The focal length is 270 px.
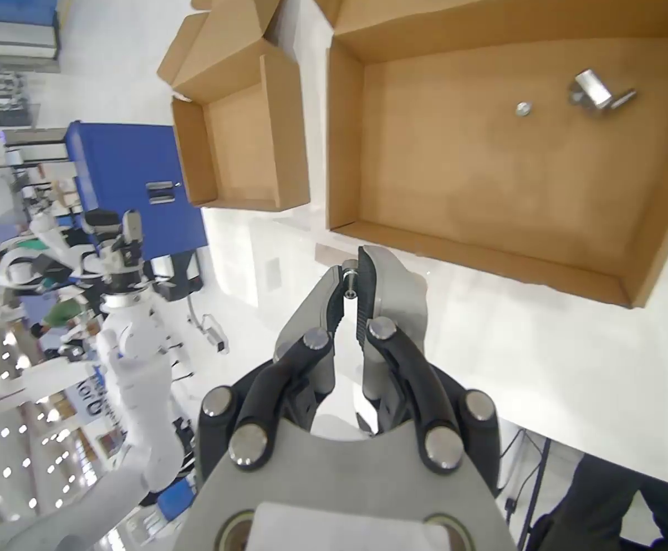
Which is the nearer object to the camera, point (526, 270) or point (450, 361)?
point (526, 270)

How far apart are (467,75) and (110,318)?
66.6 centimetres

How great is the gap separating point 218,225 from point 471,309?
1.978 ft

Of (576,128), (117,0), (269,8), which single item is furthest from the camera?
(117,0)

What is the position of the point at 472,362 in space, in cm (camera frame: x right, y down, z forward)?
(19.1, 11.9, 35.7)

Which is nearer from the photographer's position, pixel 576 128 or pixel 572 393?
pixel 576 128

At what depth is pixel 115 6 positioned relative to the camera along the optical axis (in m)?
2.254

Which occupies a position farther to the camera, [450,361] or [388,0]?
[450,361]

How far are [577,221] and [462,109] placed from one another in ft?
0.528

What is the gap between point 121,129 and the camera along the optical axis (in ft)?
3.797

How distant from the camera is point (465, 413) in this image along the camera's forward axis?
6.8 cm

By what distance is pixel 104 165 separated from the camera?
1142 millimetres

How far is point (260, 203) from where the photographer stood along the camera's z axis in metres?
0.497

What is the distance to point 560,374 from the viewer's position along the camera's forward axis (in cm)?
29.2

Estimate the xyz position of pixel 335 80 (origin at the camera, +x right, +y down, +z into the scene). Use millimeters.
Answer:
(3, -221, 289)

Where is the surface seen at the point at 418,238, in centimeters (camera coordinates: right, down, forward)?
(10.8, -4.6, 32.3)

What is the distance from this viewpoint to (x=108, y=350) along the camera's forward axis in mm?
480

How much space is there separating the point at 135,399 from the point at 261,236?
415 millimetres

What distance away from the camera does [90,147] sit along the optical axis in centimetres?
109.7

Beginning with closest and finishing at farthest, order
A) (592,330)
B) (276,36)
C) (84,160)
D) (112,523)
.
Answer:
1. (592,330)
2. (276,36)
3. (112,523)
4. (84,160)

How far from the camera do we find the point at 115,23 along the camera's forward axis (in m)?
2.328

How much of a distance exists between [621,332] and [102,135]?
1.714 metres

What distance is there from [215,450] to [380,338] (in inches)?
2.14
